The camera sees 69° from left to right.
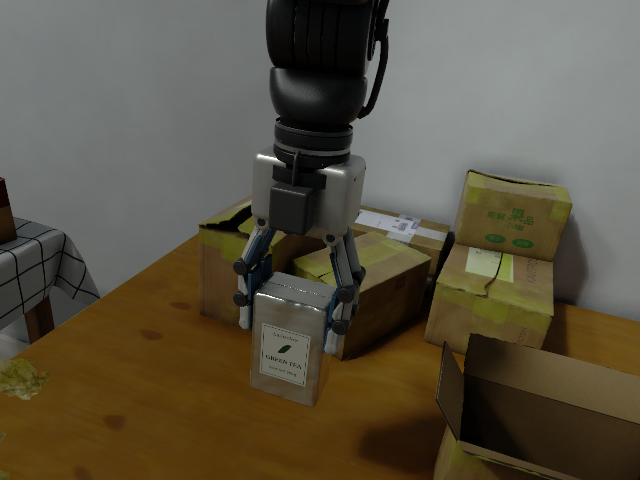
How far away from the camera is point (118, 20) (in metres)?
1.071

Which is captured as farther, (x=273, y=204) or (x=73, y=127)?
(x=73, y=127)

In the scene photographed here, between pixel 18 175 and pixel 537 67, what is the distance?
1373 millimetres

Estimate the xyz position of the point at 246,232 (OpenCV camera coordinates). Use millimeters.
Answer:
(-110, -11, 704)

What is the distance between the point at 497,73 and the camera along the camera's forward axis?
86.7 centimetres

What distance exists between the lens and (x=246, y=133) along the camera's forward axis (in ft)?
3.531

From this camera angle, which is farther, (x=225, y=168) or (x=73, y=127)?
(x=73, y=127)

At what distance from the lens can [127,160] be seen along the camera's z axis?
1.214m

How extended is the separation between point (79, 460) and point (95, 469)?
2.4 centimetres

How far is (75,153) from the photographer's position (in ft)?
4.135

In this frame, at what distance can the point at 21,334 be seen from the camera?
5.411 ft

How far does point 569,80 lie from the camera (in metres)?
0.835

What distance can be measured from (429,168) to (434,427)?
20.97 inches

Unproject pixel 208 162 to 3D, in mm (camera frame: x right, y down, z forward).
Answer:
(-271, -188, 1138)

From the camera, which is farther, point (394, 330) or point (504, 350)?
point (394, 330)

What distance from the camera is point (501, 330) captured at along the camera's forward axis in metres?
0.734

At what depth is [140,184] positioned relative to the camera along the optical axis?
48.42 inches

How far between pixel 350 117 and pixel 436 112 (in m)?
0.631

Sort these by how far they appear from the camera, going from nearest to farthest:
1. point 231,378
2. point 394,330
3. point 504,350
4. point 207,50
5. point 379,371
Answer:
point 504,350 → point 231,378 → point 379,371 → point 394,330 → point 207,50

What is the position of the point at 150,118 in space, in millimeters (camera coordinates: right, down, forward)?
(-414, -296, 1143)

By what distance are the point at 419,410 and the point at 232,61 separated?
798 mm

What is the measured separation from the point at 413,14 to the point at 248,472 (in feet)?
2.649

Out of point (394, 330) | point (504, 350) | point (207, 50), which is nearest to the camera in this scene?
point (504, 350)
